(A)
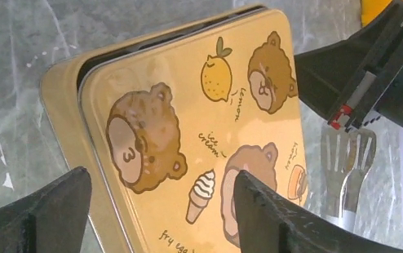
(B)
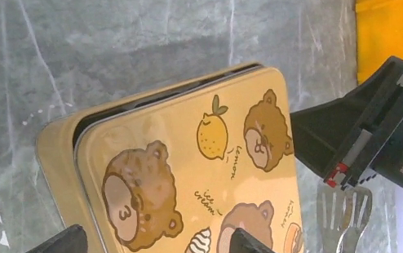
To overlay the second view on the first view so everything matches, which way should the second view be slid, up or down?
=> up
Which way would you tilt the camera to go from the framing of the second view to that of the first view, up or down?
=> down
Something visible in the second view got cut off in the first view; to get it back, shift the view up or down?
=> up
